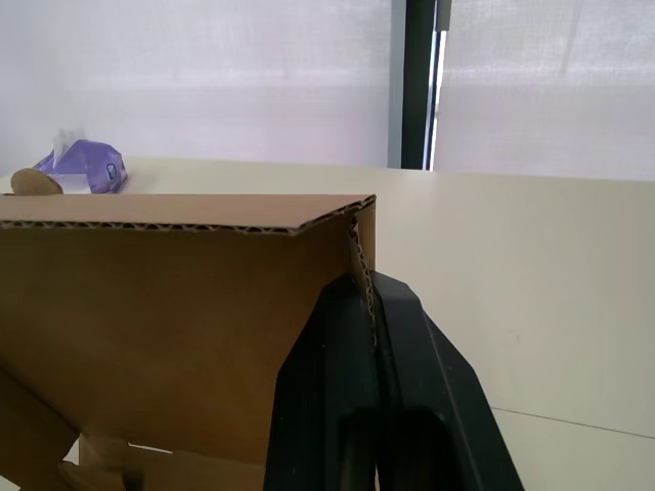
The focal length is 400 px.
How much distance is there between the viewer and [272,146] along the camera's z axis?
836mm

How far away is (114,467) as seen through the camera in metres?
0.212

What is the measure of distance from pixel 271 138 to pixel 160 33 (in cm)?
28.6

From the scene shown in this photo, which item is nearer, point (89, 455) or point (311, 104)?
point (89, 455)

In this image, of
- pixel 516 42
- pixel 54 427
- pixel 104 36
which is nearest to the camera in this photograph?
pixel 54 427

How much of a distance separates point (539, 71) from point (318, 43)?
14.78 inches

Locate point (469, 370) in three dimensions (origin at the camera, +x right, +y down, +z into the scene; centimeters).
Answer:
(2.3, 2.0, 6.5)

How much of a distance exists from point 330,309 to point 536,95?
2.441ft

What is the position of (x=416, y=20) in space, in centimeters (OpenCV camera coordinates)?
(13.8, -34.7, 60.9)

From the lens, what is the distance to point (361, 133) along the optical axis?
77.8cm

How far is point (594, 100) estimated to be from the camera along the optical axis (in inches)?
25.54

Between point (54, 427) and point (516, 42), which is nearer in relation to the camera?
point (54, 427)

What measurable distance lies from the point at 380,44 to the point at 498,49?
0.195 meters

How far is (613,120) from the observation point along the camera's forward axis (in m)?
0.655

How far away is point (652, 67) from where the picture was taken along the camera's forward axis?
604mm

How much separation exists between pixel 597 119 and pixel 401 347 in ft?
2.546

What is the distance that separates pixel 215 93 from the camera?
0.808 m

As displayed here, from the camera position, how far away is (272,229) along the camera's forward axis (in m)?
0.062

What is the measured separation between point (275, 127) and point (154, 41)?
28.6 cm

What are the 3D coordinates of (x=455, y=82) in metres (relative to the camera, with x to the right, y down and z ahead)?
(0.226, -0.287, 0.693)

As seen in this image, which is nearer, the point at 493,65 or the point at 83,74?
the point at 493,65

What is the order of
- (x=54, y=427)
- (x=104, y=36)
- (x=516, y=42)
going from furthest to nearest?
(x=104, y=36), (x=516, y=42), (x=54, y=427)

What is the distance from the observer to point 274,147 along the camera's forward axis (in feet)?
2.744
